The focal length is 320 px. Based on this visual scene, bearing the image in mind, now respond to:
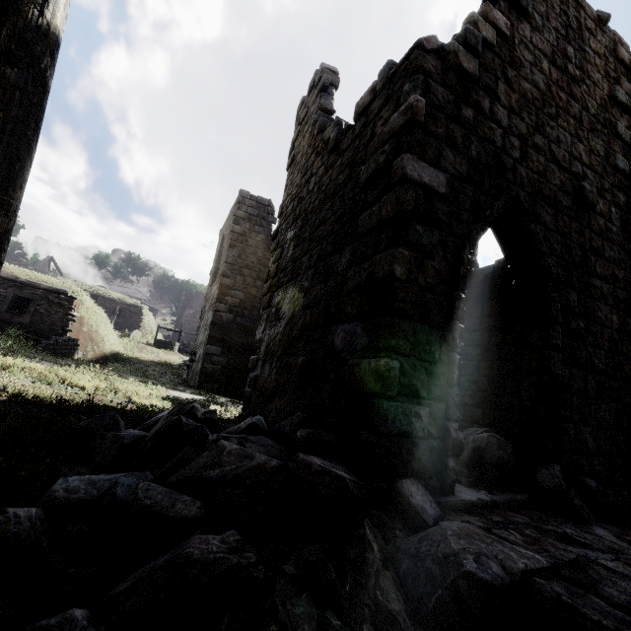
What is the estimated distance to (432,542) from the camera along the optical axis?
7.93ft

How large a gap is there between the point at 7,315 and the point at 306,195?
15.0 m

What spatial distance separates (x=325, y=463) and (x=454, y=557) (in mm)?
1155

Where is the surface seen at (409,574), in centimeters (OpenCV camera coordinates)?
(69, 190, 231)

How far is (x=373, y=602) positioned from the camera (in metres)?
2.06

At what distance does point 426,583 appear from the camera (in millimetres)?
2209

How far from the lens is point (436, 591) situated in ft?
7.07

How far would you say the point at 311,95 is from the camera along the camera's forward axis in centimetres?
932

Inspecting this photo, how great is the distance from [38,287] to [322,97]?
15.0 m

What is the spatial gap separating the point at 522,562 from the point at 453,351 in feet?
6.44

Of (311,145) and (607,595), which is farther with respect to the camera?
(311,145)

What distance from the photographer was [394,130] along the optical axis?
13.7 ft

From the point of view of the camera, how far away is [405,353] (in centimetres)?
347

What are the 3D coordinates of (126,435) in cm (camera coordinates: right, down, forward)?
(-221, 140, 369)

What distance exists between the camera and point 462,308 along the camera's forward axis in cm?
392

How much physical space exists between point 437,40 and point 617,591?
606 cm

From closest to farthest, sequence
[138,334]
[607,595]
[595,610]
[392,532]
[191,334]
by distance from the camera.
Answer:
[595,610], [607,595], [392,532], [138,334], [191,334]

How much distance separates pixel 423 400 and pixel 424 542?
4.49ft

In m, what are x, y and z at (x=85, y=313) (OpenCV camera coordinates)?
(-11.64, -0.12, 15.95)

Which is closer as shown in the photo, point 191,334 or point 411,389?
point 411,389

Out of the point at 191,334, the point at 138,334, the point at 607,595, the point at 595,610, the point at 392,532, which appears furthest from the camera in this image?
the point at 191,334

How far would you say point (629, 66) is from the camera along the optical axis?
23.4 ft

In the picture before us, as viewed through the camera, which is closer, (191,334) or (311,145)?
(311,145)
